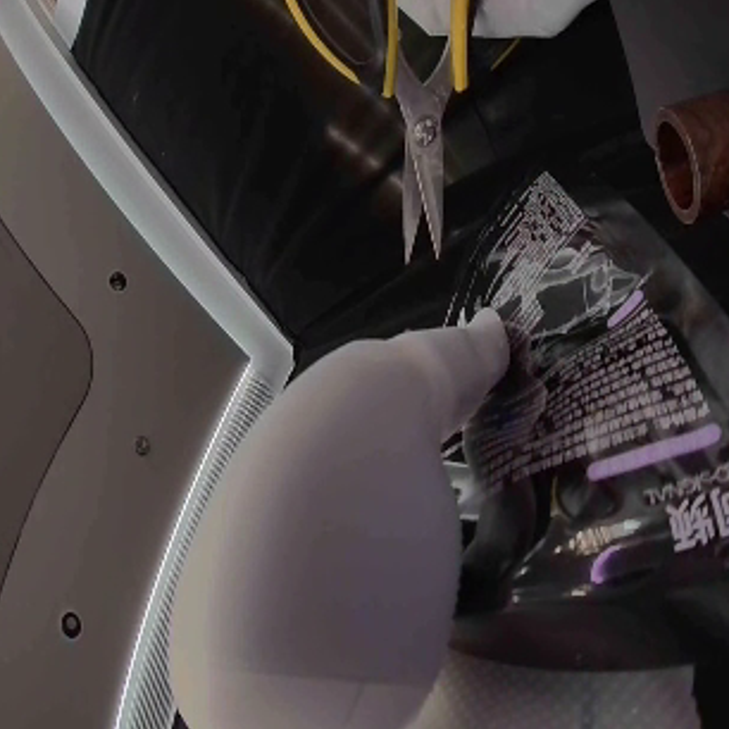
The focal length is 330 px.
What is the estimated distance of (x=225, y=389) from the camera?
4.582ft

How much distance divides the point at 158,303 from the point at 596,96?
1738 mm

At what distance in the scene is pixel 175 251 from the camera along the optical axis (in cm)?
133.1

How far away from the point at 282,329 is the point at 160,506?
0.89m

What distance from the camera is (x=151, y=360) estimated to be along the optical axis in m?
1.20

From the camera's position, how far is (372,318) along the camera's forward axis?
1.34 metres

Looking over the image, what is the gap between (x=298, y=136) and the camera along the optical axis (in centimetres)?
110.4

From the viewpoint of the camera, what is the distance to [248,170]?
48.09 inches

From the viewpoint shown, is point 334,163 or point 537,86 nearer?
point 537,86

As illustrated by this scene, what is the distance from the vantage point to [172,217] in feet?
4.37

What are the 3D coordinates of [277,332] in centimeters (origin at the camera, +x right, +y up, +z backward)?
(-44.7, 13.5, -164.8)

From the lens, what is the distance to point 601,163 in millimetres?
826

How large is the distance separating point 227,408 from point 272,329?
40.8cm

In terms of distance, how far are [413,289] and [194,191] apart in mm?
1050

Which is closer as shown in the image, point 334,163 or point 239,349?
point 334,163

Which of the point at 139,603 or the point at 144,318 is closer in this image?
the point at 139,603

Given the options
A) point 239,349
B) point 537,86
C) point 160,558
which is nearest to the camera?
point 537,86

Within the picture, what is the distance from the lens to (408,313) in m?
1.18

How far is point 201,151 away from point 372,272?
2.799 ft

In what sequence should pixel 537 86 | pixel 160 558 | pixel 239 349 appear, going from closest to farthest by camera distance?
pixel 537 86, pixel 160 558, pixel 239 349

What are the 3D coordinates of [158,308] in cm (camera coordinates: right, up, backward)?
(-88.1, 20.2, -124.9)

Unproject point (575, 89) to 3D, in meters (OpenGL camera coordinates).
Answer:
(0.628, 0.720, -0.752)

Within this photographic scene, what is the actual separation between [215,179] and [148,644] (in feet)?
4.95
